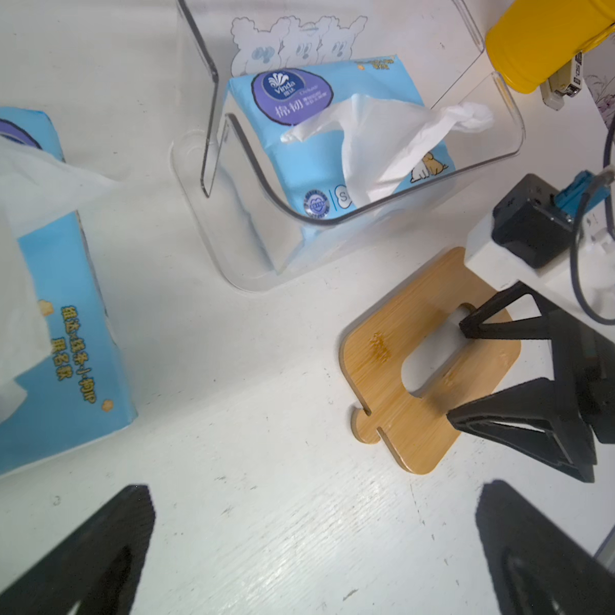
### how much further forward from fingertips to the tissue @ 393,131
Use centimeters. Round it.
Still 14 cm.

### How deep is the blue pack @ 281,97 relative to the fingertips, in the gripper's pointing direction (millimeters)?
About 158 mm, forward only.

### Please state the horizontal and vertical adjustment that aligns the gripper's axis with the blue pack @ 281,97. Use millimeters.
Move the gripper 20 mm to the left and 97 mm up.

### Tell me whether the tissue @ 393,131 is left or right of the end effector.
Right, no doubt.

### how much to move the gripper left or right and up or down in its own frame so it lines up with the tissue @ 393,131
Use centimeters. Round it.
The alignment correction needed for the tissue @ 393,131 in gripper coordinates is 4 cm to the right and 8 cm up.

